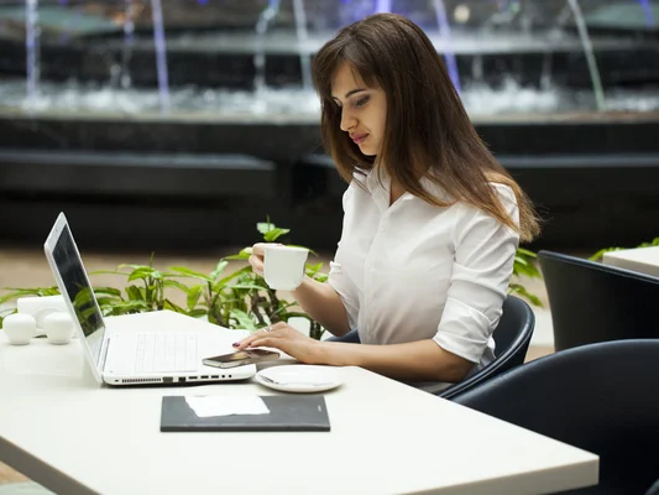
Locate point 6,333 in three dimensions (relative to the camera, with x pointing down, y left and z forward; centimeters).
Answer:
(17, 64, 238)

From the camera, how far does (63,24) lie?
9223 mm

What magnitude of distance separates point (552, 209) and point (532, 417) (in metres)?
4.58

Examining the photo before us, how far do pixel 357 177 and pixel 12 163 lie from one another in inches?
170

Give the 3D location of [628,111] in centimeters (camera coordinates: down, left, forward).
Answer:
(-89, -197, 791)

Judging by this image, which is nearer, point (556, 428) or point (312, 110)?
point (556, 428)

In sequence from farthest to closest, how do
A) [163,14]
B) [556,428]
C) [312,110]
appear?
[163,14], [312,110], [556,428]

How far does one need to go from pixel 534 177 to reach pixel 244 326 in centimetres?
341

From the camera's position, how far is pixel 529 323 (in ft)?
8.23

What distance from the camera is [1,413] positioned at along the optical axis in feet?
6.25

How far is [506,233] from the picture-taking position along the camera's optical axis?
2363 millimetres

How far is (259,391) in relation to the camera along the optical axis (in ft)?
6.69

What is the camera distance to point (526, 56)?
8868 mm

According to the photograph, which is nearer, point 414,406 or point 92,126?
point 414,406

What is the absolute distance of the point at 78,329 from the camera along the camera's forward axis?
200 cm

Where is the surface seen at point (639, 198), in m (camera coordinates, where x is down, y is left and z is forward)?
(-0.27, -1.74, 6.75)

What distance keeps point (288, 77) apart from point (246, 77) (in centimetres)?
31

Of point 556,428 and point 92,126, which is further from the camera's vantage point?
point 92,126

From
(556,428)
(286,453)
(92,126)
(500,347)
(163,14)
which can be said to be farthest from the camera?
(163,14)

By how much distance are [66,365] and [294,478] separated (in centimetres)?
75

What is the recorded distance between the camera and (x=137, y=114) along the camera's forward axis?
23.2ft

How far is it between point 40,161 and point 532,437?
17.0ft

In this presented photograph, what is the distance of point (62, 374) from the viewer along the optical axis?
215 cm
